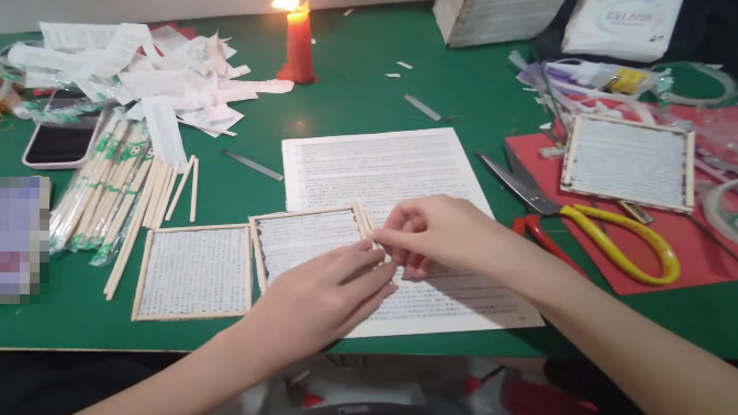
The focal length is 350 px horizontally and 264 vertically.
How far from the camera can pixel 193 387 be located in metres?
0.204

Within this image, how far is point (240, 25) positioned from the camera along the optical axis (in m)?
0.473

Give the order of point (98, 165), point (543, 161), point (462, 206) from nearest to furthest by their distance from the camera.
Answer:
1. point (462, 206)
2. point (98, 165)
3. point (543, 161)

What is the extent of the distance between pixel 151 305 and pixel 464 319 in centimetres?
25.7

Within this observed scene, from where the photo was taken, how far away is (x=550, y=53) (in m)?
0.460

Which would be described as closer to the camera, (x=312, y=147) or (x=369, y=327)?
(x=369, y=327)

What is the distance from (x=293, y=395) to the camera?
0.885 m

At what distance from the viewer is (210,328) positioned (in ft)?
0.892

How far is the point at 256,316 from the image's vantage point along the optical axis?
239 mm

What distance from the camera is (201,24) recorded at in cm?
46.9

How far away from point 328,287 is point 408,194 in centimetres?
16.1

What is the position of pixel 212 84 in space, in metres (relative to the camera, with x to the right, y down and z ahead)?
(-0.195, -0.206, 0.402)

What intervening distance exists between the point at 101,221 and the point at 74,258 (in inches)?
1.99

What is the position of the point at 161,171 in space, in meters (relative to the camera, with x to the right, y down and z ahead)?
(-0.221, -0.052, 0.335)

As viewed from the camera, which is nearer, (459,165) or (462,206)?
(462,206)

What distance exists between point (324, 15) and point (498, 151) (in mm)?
373

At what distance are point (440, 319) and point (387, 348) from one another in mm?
53

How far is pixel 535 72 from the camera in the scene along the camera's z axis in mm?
445

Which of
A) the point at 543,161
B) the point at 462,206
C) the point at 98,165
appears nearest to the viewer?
the point at 462,206

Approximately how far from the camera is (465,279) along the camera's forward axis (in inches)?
12.17

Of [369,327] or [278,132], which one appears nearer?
[369,327]

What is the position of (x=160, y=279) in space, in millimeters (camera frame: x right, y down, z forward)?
(-185, 85, 279)

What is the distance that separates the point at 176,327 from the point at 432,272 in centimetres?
22.4
